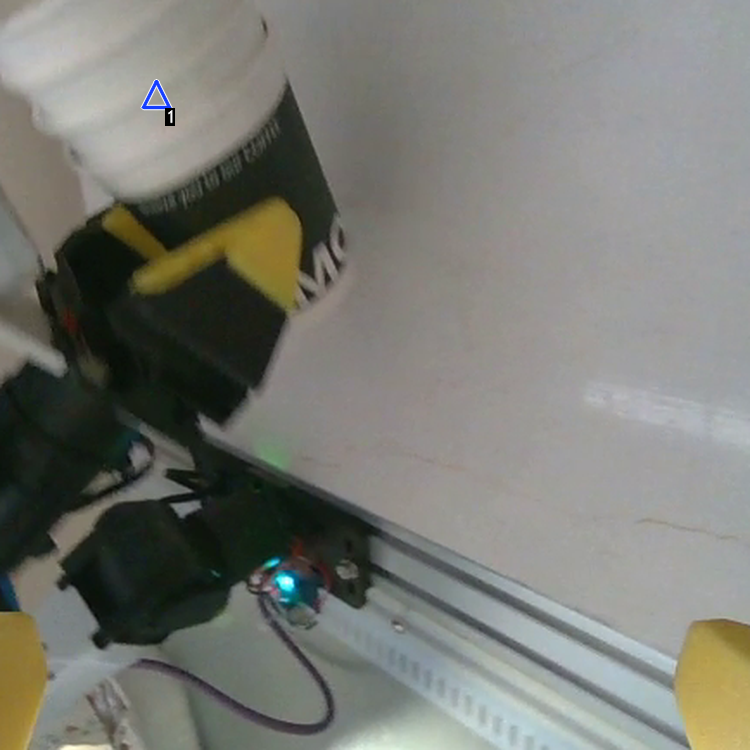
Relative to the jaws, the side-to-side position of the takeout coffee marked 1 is 6.3 cm to the left.
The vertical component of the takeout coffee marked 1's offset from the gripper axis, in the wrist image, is 6.4 cm up.
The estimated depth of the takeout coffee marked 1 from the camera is 20.8 cm.
